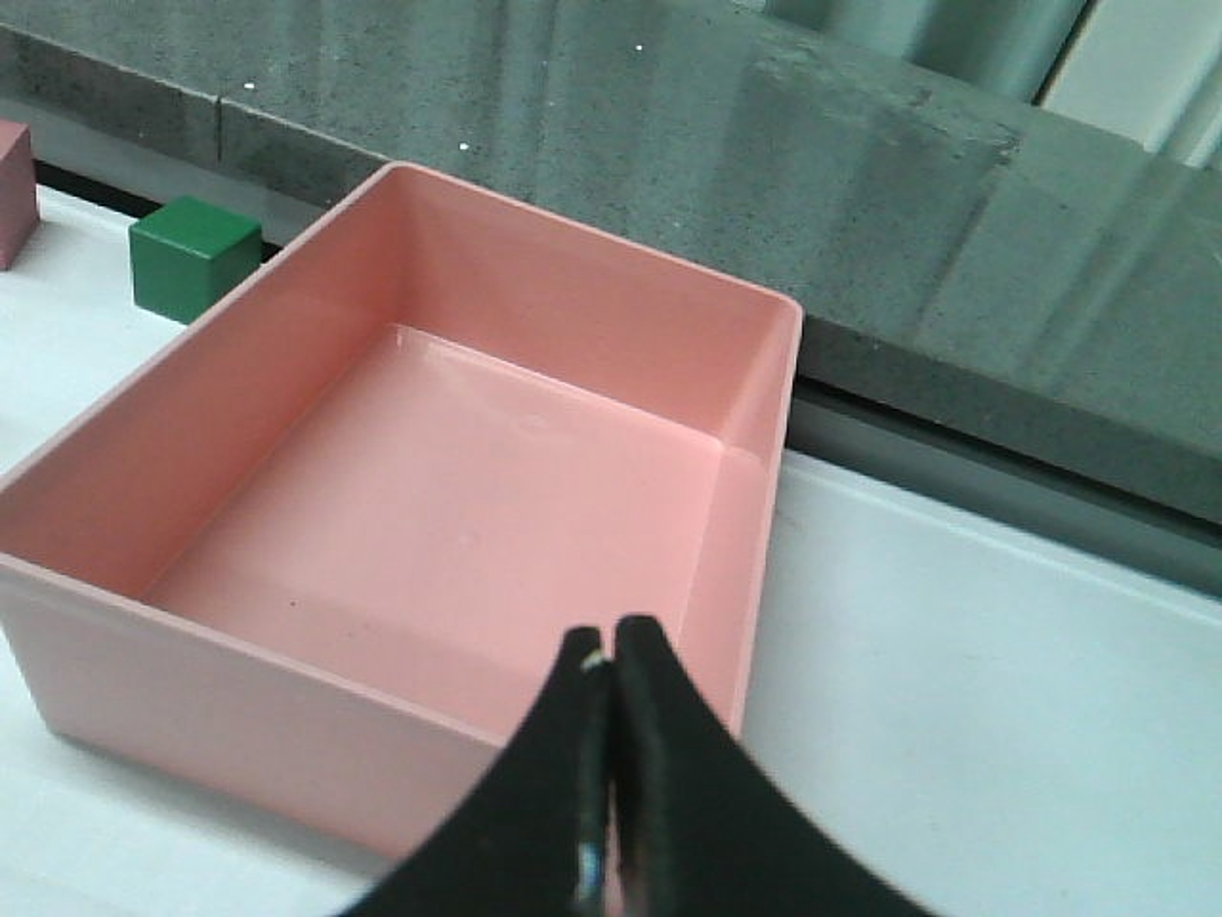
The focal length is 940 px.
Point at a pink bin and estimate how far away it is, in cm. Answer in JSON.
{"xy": [482, 425], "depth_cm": 51.6}
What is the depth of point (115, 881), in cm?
30.7
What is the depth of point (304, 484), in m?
0.450
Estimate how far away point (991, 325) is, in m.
0.570
